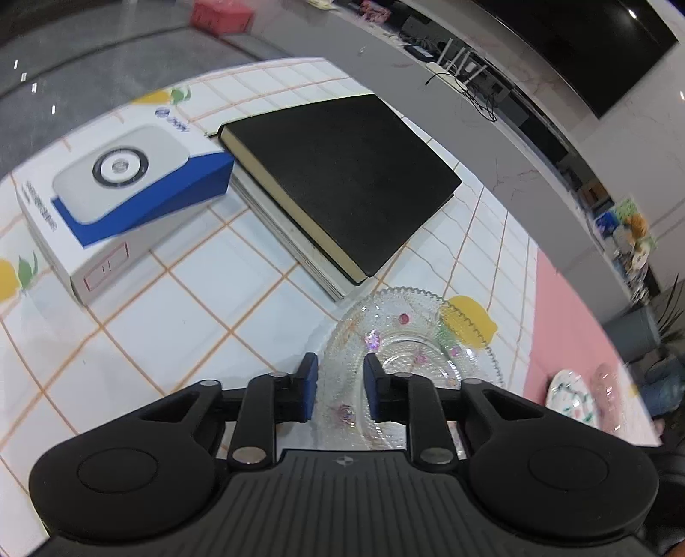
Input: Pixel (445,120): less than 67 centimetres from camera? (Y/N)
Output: N.
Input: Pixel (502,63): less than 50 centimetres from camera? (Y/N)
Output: N.
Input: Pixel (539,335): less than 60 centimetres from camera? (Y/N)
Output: Y.
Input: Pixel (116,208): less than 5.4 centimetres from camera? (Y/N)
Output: N.
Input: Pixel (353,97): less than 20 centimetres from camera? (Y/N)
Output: N.
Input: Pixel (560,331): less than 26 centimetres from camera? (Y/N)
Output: N.
